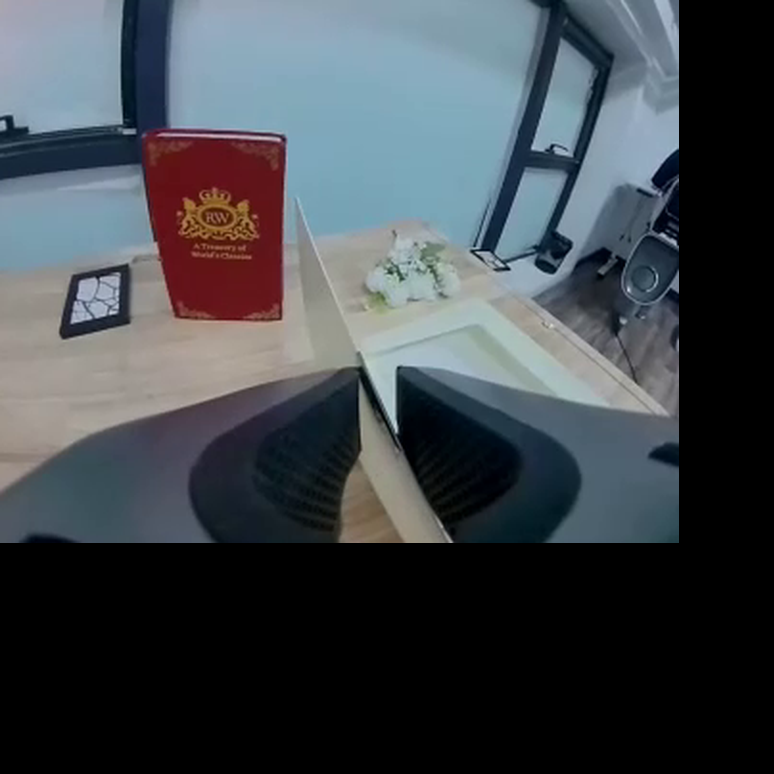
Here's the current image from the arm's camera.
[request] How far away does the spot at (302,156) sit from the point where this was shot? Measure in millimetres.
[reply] 943
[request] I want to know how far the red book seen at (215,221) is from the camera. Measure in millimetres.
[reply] 354
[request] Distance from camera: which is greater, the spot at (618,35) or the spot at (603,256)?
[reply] spot at (603,256)
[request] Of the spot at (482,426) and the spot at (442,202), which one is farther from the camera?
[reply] spot at (442,202)
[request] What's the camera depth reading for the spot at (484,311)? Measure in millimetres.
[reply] 426
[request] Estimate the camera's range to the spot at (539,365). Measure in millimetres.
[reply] 333
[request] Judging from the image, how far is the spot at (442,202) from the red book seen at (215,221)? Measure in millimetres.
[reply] 1222
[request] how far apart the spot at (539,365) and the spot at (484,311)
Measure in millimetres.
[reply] 120
